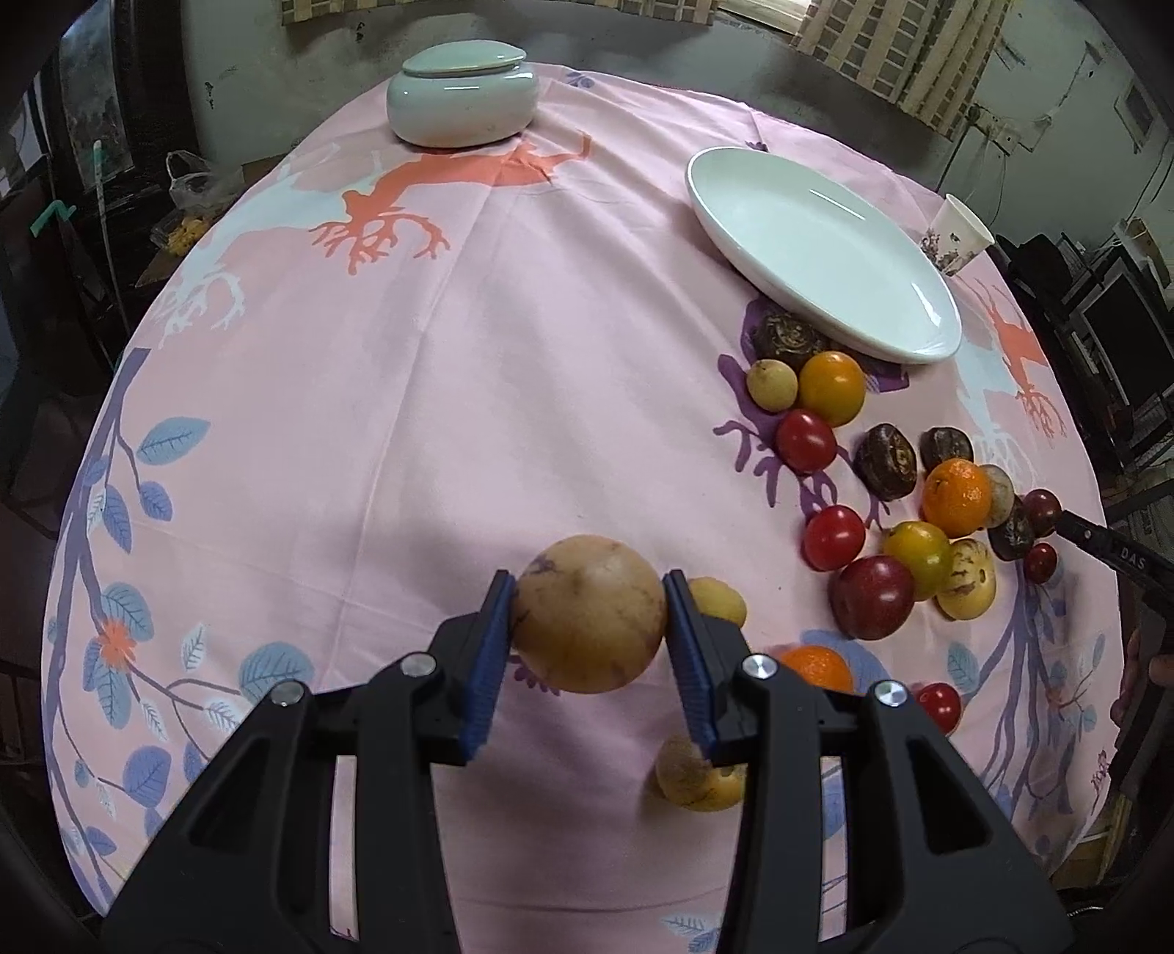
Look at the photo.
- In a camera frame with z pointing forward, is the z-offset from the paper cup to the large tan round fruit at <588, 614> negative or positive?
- Negative
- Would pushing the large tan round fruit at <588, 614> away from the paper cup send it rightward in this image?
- No
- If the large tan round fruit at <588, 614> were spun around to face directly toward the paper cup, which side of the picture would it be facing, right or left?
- Right
